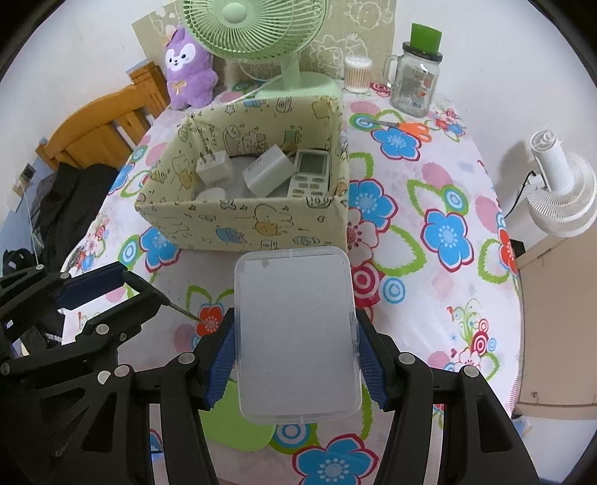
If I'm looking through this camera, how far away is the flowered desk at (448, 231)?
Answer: about 24.1 centimetres
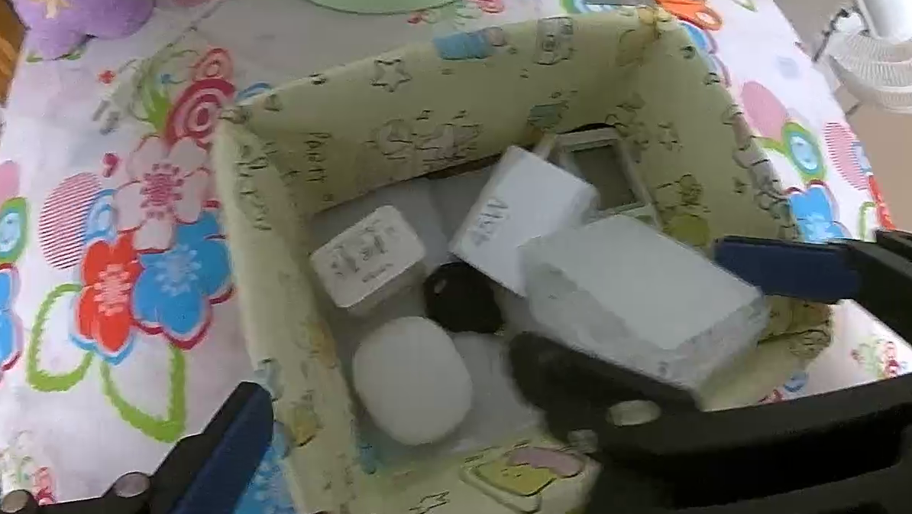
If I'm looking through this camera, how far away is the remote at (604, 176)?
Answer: about 22.3 centimetres
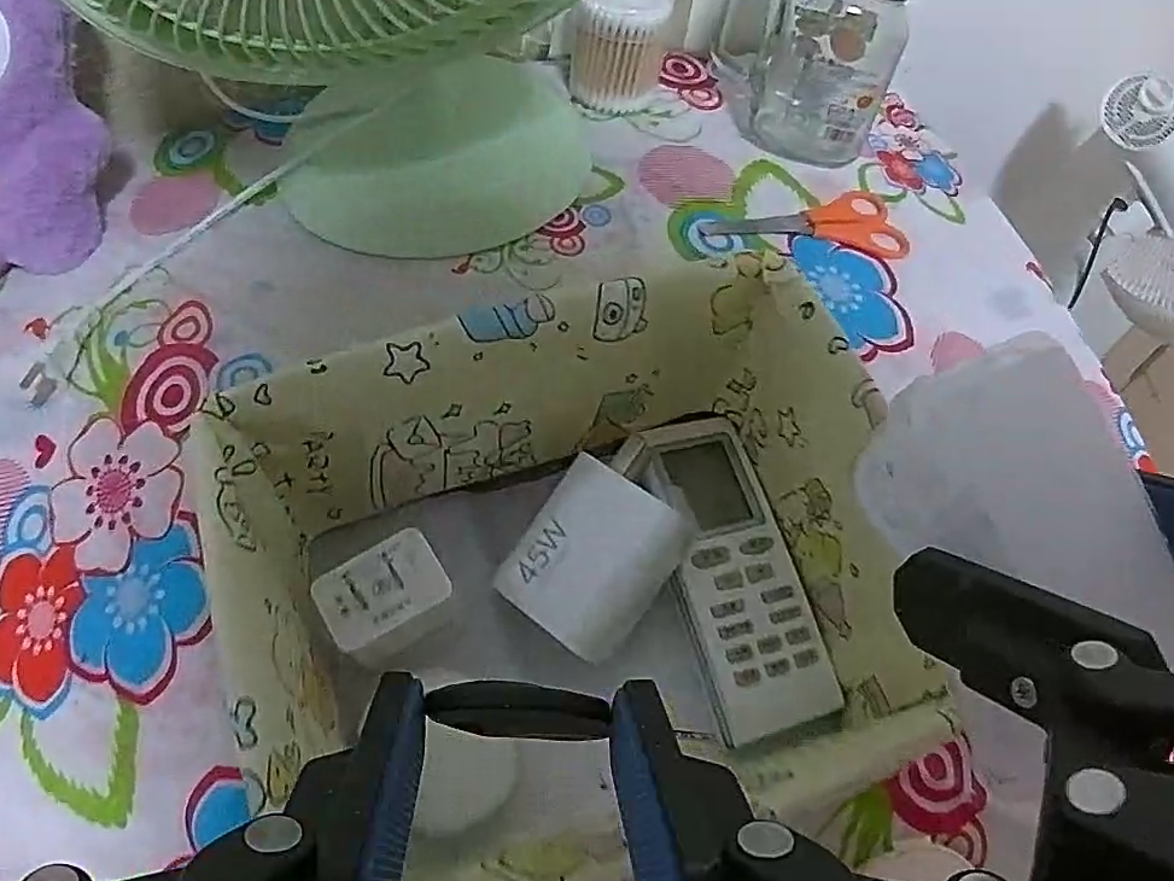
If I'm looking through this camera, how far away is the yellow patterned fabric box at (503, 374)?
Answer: about 22.3 centimetres
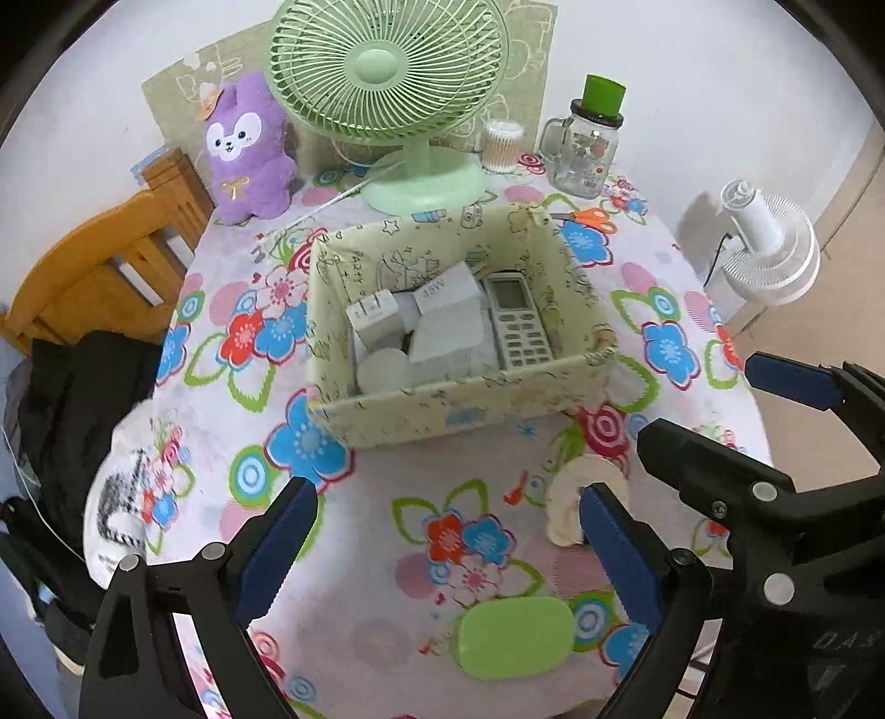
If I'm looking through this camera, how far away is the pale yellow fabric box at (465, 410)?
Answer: about 21.4 centimetres
